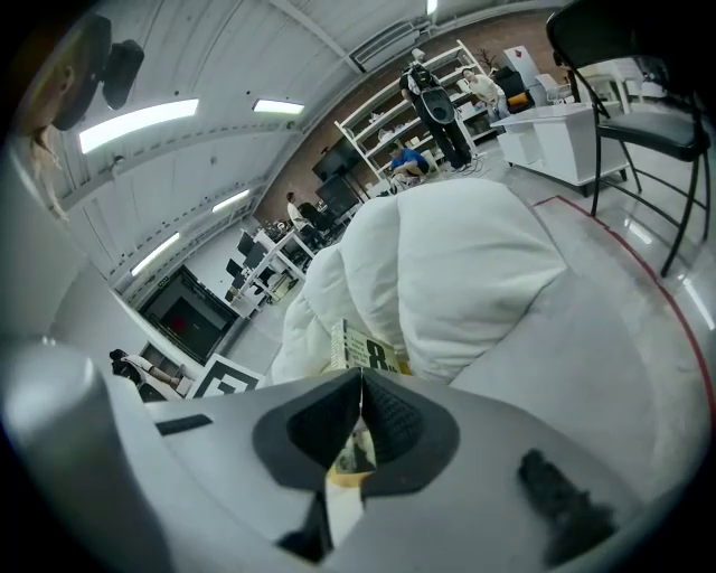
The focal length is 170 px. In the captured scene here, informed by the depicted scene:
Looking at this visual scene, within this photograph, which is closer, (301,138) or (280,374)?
(280,374)

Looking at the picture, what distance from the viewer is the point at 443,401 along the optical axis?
0.062m

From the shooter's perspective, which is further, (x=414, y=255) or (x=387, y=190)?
(x=387, y=190)

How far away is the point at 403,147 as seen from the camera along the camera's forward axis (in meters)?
3.060

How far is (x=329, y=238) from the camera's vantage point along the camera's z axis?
4.279 meters

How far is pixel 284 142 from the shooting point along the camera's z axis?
11.491 ft

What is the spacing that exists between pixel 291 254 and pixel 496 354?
3.826 m

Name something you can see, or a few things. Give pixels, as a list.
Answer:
- book (360, 350)

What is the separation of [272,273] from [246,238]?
3.792 feet

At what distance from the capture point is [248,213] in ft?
16.934

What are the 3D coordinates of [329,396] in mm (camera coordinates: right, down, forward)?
(-16, 54, 73)

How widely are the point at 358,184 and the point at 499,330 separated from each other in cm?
469.9

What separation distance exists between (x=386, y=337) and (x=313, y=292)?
0.950ft

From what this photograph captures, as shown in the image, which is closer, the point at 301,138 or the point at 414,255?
the point at 414,255

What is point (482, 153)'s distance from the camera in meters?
1.878

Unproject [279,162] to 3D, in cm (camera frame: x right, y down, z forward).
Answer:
(-240.4, -362.2, 400.7)

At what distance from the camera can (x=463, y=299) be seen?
0.165 meters

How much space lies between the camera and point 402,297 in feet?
0.971
